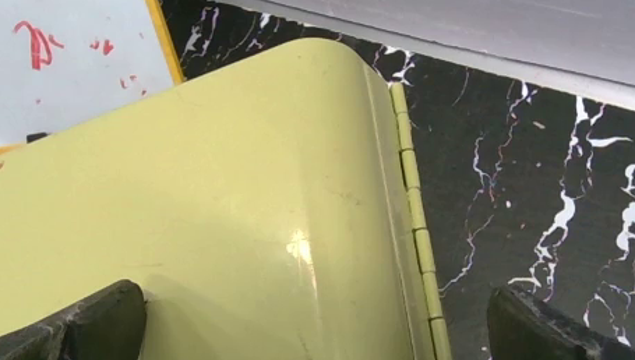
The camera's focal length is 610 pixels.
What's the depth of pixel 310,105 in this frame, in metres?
Estimated at 0.158 m.
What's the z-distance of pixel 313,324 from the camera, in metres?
Approximately 0.134 m.
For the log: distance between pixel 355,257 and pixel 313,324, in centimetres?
Roughly 1.8 cm.
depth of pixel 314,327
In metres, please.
About 0.133 m.
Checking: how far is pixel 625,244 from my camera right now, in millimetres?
Pixel 625,244 sits about 313 mm away.
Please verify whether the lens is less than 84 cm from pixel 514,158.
Yes.
